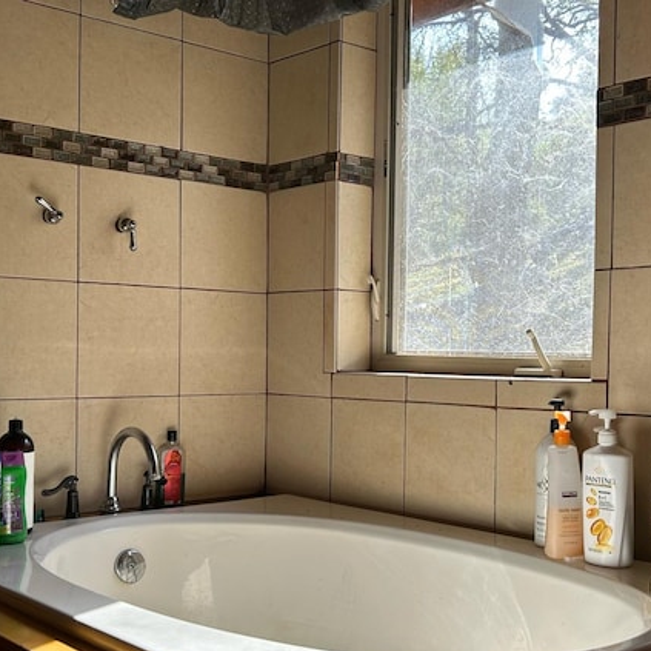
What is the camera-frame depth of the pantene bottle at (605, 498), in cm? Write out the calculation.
Edges: (607, 408), (610, 568)
Actual size across the view ~ 32.1 cm
Size in the image = sqrt((610 - 607)**2 + (568 - 408)**2) = 160 px
Focal length ~ 960 px
Depth = focal length * actual size / size in the image = 960 * 32.1 / 160 = 192.6 cm
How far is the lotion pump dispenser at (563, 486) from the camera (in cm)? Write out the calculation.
Edges: (563, 410), (563, 560)
Actual size across the view ~ 31.4 cm
Size in the image = 560 - 410 = 150 px
Depth = focal length * actual size / size in the image = 960 * 31.4 / 150 = 201.0 cm
